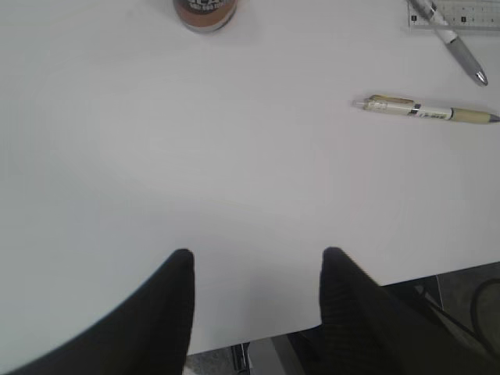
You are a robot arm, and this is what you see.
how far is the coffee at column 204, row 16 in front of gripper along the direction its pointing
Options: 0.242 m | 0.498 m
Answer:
0.242 m
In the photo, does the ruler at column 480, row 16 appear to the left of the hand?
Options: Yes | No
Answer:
No
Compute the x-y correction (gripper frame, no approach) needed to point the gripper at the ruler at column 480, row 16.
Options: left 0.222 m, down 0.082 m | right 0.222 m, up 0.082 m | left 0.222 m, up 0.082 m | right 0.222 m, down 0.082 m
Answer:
right 0.222 m, up 0.082 m
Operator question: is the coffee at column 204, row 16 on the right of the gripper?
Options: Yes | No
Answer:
No
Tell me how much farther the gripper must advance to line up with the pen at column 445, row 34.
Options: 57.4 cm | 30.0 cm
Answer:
30.0 cm
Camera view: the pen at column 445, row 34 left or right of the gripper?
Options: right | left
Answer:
right
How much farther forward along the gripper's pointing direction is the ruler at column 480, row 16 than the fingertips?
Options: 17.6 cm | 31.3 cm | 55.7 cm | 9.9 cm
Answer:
31.3 cm
